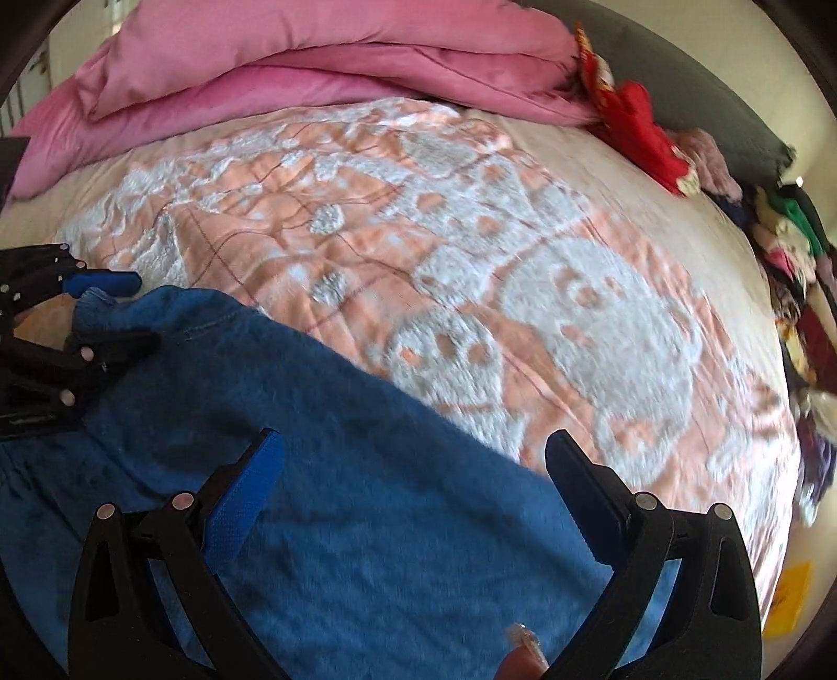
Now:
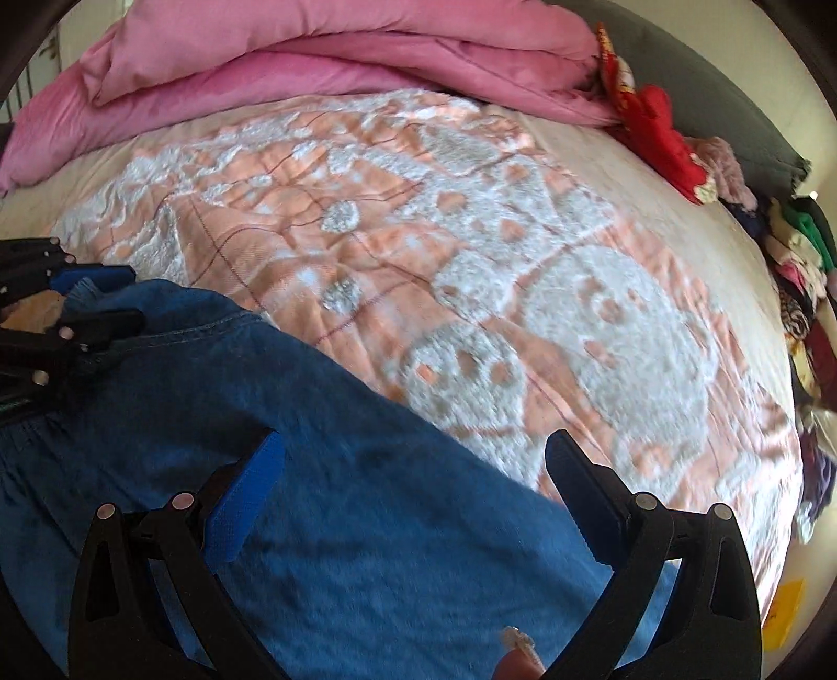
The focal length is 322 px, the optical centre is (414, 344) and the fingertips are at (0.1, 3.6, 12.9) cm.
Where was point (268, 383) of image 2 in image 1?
[266, 368]
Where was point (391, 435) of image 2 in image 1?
[377, 409]
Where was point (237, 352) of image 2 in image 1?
[238, 343]
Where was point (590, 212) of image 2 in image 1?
[565, 206]
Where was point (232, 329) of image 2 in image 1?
[233, 323]
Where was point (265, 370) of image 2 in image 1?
[263, 356]
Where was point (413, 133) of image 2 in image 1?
[394, 140]
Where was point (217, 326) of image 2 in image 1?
[220, 322]
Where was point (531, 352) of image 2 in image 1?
[506, 333]
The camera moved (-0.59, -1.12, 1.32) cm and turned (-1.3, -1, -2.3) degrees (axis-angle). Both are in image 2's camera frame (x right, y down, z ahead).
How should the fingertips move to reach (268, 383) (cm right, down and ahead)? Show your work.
Match in image 1: (266, 368)
Lens distortion: too large to triangulate
Depth ≈ 11.0 cm
Right of the camera ≈ -5.4 cm
Down from the camera ≈ 1.5 cm
Offset = (right, down, depth) − fingertips = (-5.4, 1.5, 11.0) − (0.1, 3.6, 12.9) = (-5.5, -2.1, -1.9) cm
Is that point where the fingertips would close? no
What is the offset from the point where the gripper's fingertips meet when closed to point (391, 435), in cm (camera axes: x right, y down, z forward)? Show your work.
Match in image 1: (377, 409)
Lens distortion: small
Corrected for the turn = (377, 409) rotated by (1.3, 1, 2.3) degrees = (380, 400)
Shift in y = 400 − 435 = -35 px
Pixels from centre = 400 − 344 = 56 px
Depth = (focal length × move down − pixels from centre × move ahead) / shift = (322 × (-1.12) − 56 × 1.32) / (-35) = (-360.64 − 73.92) / (-35) = -434.56 / (-35) = 12.4 cm
Right of the camera ≈ -0.9 cm
Down from the camera ≈ 3.7 cm
Offset = (right, down, depth) − fingertips = (-0.9, 3.7, 12.4) − (0.1, 3.6, 12.9) = (-1.0, 0.1, -0.5) cm
Is that point where the fingertips would close? yes
